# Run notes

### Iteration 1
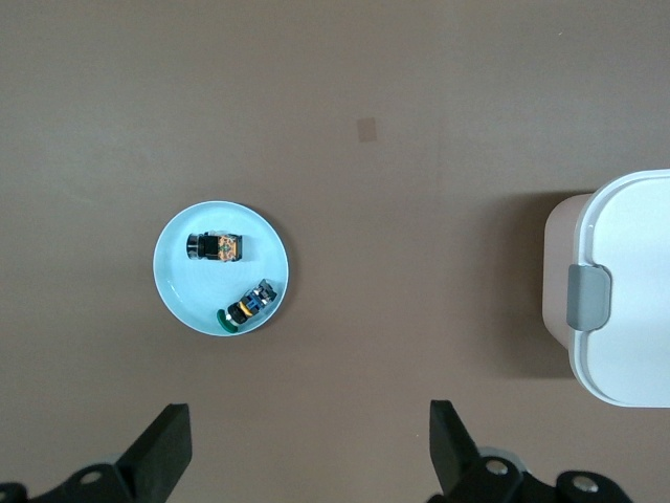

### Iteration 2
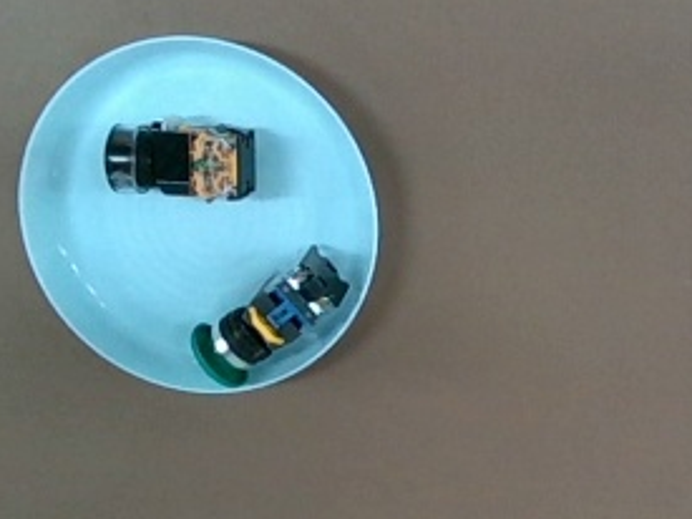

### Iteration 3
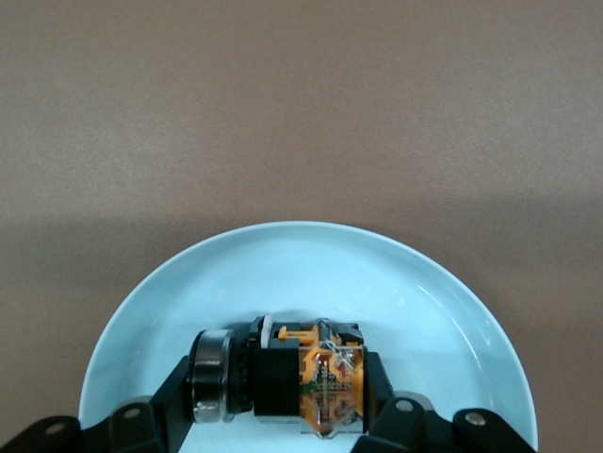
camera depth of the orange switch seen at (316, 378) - 13.1 centimetres.
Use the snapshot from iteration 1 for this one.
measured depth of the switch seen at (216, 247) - 52.8 centimetres.
